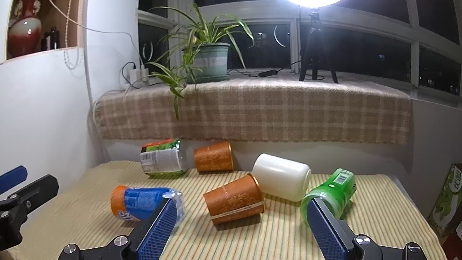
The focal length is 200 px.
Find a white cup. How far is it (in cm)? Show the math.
Location: (280, 177)
Endpoints: (252, 170), (307, 185)
Apparent span = √((307 − 252)² + (185 − 170)²) = 57 px
Real span ≈ 10.1 cm
Distance from the camera = focal length × real span / apparent span = 200 × 10.1 / 57 = 35.4 cm
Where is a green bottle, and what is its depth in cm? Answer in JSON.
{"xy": [337, 190], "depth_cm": 27.4}
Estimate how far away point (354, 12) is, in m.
0.861
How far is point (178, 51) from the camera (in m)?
1.076
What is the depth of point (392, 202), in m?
0.298
